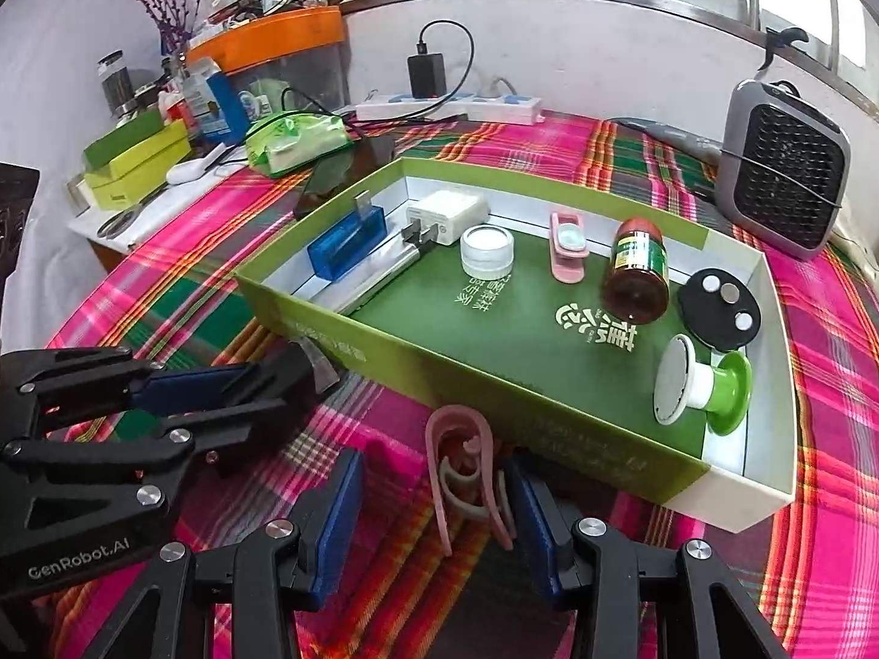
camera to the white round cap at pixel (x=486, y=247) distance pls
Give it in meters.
That's 0.175 m.
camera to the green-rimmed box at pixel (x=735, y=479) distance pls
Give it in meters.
That's 0.076 m.
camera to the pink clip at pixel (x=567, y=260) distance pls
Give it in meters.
That's 0.175 m.
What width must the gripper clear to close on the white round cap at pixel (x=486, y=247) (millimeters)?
Maybe 27 mm.
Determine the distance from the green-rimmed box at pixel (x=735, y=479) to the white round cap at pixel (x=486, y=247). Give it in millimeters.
Around 147 mm.
